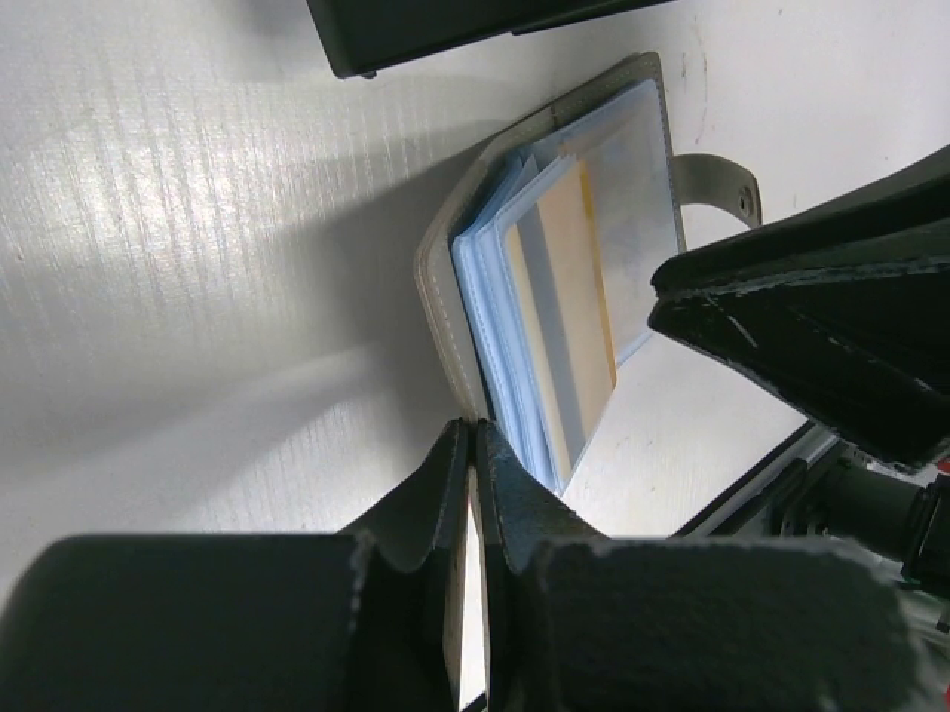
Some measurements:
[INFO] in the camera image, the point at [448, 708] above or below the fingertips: below
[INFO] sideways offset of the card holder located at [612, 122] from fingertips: 5.1 cm right
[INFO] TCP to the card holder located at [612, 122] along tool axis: 10.4 cm
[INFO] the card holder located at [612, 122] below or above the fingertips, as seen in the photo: above
